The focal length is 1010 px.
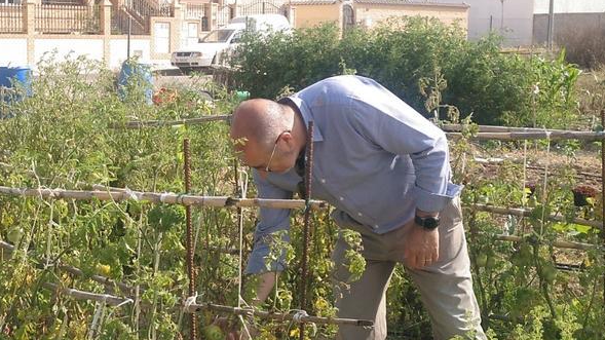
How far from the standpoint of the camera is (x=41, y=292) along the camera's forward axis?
2832 mm

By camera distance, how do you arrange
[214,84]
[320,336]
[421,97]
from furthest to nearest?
[421,97]
[214,84]
[320,336]

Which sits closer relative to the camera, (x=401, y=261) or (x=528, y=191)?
(x=401, y=261)

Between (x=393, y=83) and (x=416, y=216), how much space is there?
1093 centimetres

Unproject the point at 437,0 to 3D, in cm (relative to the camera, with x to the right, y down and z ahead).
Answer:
(750, -952, 5772)

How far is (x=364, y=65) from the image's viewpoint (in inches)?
578

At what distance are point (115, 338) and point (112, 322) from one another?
0.10 m

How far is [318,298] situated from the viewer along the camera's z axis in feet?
10.7

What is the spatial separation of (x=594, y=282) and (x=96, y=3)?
27732 mm

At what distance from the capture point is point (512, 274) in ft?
14.9

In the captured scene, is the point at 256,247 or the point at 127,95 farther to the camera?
the point at 127,95

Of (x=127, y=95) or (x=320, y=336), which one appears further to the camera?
(x=127, y=95)

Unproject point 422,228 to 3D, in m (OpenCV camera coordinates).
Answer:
(0.41, 0.20, 3.58)

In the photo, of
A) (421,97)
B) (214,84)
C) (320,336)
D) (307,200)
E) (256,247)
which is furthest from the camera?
(421,97)

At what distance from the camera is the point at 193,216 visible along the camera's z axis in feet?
12.7

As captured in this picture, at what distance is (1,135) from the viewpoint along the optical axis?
6025 mm

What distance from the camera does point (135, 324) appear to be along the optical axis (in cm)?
264

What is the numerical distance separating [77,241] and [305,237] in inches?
29.0

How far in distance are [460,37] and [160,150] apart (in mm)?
9669

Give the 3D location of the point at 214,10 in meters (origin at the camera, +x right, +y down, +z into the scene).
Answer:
(-3.17, -5.71, 36.08)

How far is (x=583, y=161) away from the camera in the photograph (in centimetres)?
1144

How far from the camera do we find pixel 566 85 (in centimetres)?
1429

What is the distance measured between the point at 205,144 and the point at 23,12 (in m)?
23.6
